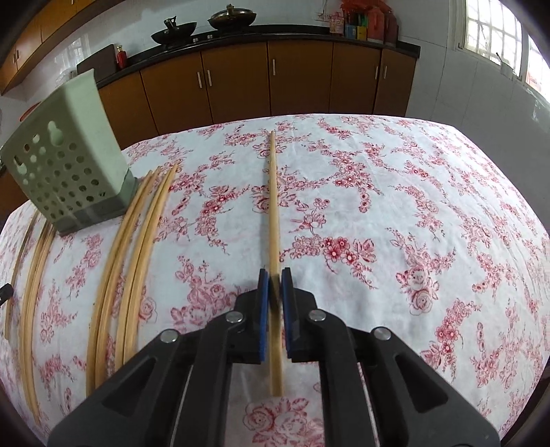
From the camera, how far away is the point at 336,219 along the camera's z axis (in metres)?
0.157

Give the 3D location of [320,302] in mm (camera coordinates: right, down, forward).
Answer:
(28, 46, 117)

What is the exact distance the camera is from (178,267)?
134 mm

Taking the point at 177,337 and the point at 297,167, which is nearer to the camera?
the point at 177,337

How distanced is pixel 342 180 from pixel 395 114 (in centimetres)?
169.5

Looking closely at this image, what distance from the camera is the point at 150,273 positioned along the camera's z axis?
0.130 metres

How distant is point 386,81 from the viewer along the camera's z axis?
109.7 centimetres

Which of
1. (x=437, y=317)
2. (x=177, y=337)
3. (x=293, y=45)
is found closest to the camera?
(x=177, y=337)

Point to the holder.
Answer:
(65, 158)

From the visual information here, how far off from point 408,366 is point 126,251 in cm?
19.2

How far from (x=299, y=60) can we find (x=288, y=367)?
4.443ft

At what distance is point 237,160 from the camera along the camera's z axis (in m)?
0.211

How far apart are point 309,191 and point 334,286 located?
0.087 meters

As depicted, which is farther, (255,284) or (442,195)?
(442,195)

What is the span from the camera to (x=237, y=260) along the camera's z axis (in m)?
0.137

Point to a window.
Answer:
(491, 31)

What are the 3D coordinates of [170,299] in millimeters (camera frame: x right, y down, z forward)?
(-67, 49, 118)

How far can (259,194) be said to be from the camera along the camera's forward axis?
6.96 inches

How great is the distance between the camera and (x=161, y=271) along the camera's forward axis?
0.131 m
